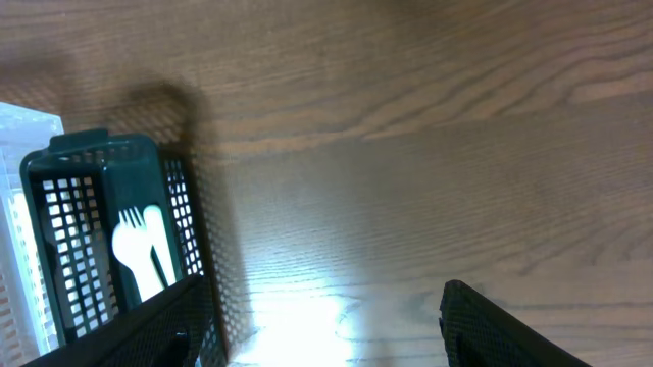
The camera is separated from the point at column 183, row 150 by 0.375 meters.
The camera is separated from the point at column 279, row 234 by 0.376 meters.
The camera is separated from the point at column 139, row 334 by 0.061 meters.
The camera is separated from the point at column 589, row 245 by 0.359 meters.
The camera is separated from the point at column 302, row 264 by 0.377 meters.
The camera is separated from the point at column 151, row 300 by 0.073 meters.
